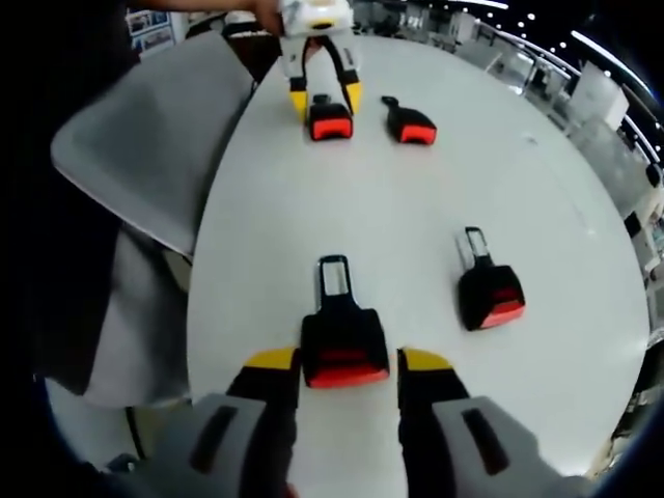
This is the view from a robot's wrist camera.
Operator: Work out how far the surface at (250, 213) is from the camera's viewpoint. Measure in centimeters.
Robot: 19.0 cm
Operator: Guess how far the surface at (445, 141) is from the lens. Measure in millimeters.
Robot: 257 mm
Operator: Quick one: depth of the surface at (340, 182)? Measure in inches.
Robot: 8.2 in
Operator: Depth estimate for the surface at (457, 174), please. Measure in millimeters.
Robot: 224 mm
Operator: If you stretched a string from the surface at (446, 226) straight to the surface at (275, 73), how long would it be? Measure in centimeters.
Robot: 56.2 cm
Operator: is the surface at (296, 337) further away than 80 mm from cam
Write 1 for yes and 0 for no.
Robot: 1
